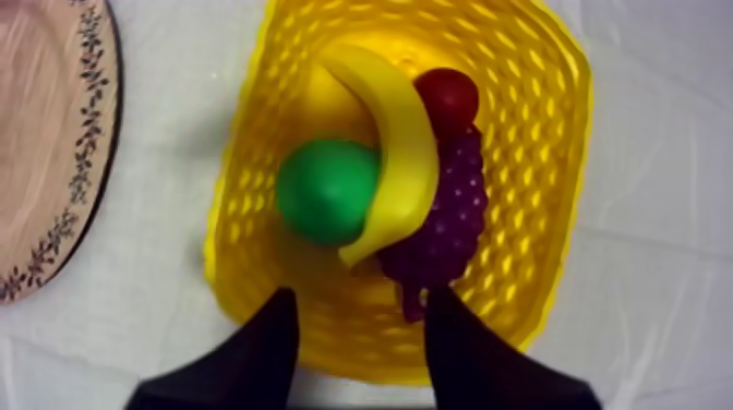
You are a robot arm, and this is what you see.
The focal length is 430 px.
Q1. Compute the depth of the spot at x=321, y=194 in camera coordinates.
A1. 22.2 cm

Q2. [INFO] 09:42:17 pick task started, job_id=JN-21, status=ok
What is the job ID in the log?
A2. The job ID is JN-21.

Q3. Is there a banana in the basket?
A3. Yes, there is.

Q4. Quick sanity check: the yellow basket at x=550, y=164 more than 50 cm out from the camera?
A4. nope

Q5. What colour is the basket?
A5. The basket is yellow.

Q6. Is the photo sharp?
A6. No, the photo looks soft and slightly blurry.

